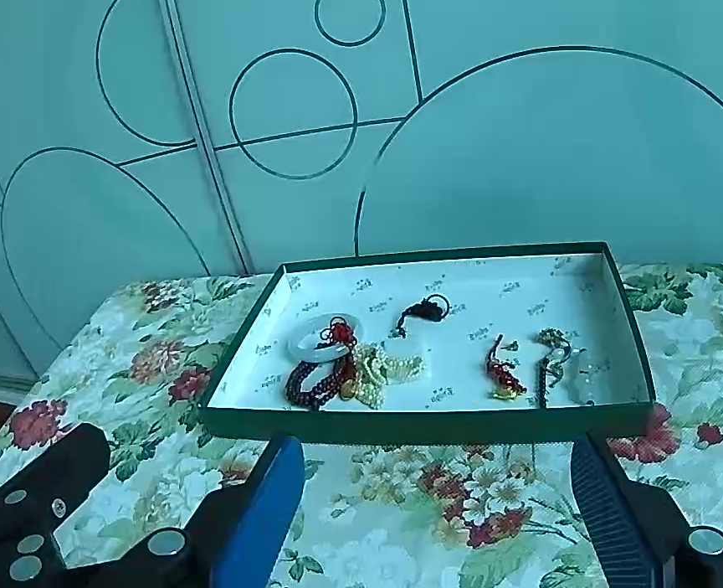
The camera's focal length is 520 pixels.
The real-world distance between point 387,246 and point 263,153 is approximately 18.0 cm.
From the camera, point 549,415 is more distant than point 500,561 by 4.3 cm.
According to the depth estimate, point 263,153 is 57.0 cm from the camera.
